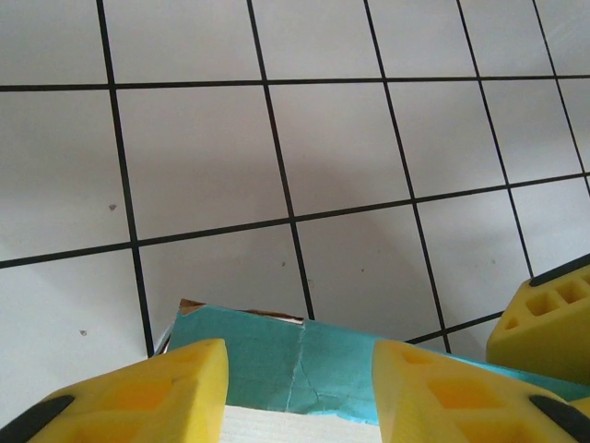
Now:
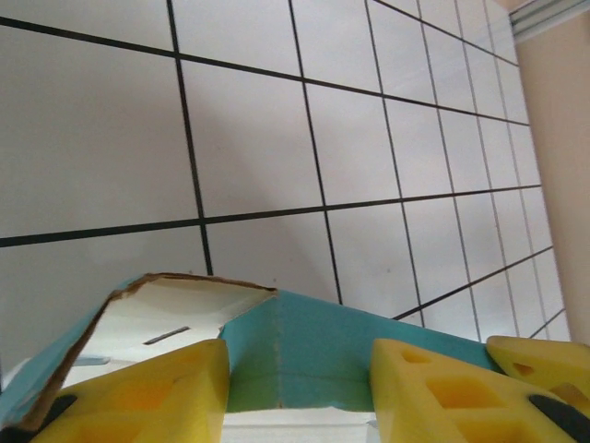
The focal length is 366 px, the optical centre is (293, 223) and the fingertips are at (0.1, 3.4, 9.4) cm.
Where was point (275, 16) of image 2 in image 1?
[353, 26]
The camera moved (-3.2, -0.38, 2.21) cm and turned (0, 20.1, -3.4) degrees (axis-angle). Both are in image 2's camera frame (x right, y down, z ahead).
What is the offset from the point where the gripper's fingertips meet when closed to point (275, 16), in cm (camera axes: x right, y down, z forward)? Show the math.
Match in image 1: (353, 26)
Lens distortion: small
Without the rotation = (353, 26) rotated by (0, -20.1, 3.4) degrees = (235, 26)
Disparity in x = 235 - 275 = -40 px
Pixels from centre = 235 - 293 = -58 px
Depth = (focal length · move right - pixels from centre · move ahead) / disparity = (366 · (-3.2) - (-58) · 2.21) / (-40) = (-1171.2 - (-128.18)) / (-40) = -1043.02 / (-40) = 26.1 cm
Right of the camera ≈ -1.3 cm
Down from the camera ≈ -15.0 cm
Offset = (right, down, depth) - fingertips = (-1.3, -15.0, 26.1) - (0.1, 3.4, 9.4) = (-1.4, -18.4, 16.7) cm
Would closing now pinch that exact spot? no
